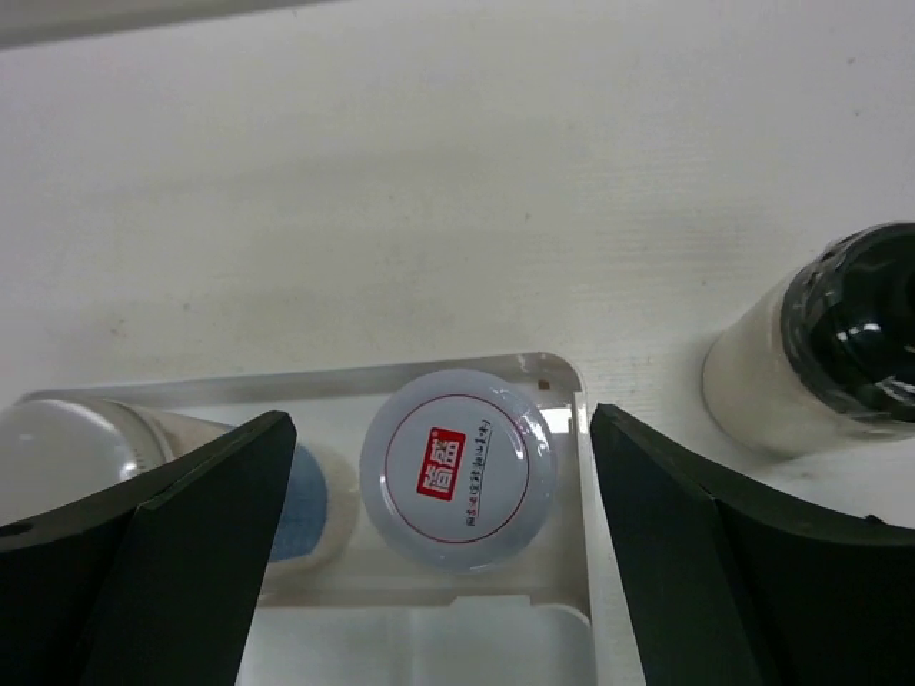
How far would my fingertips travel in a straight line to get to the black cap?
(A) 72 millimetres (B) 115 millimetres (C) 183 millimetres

(B) 115 millimetres

